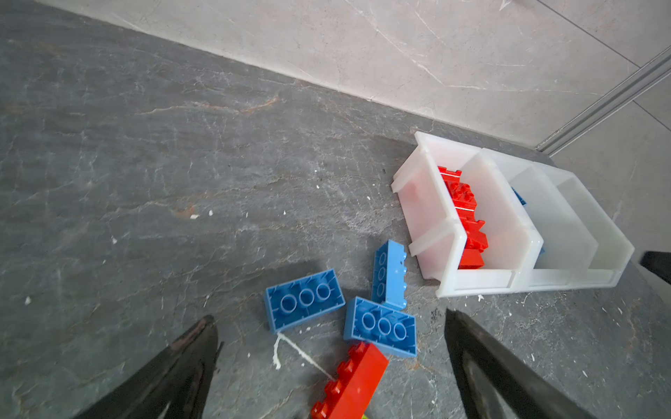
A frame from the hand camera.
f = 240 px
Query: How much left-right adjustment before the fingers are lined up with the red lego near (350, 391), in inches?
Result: right: 0.5 inches
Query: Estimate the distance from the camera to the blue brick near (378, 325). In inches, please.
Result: around 8.3 inches
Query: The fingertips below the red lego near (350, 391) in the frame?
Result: no
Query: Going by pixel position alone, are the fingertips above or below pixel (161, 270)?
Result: below
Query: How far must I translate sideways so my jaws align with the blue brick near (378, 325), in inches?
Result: right: 1.6 inches
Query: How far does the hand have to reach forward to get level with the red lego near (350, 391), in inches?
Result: around 1.2 inches
